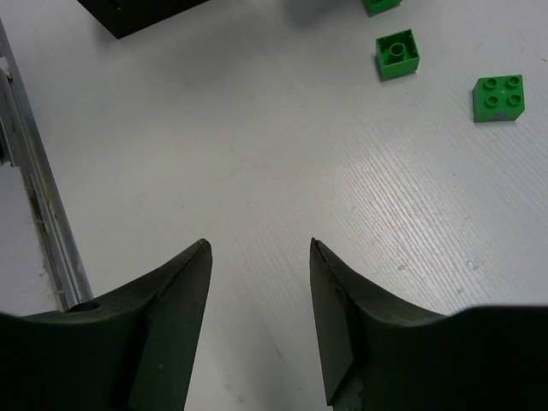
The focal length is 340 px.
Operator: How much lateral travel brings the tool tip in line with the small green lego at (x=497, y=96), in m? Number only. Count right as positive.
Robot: 0.186
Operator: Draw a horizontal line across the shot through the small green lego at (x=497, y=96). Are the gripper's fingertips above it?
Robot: no
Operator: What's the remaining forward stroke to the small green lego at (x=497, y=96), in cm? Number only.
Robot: 16.0
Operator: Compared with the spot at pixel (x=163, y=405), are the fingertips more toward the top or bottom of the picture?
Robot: top
